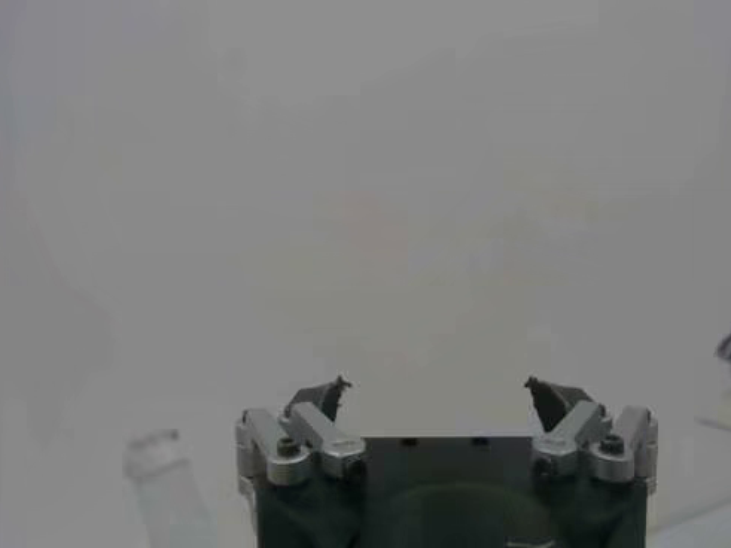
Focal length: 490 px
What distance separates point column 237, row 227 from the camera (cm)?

67.3 cm

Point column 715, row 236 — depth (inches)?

21.6 in

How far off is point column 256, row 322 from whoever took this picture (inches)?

26.6 in

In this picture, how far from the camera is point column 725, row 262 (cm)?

54.7 cm

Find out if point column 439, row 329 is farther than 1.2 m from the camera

No

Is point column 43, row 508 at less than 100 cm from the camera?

Yes

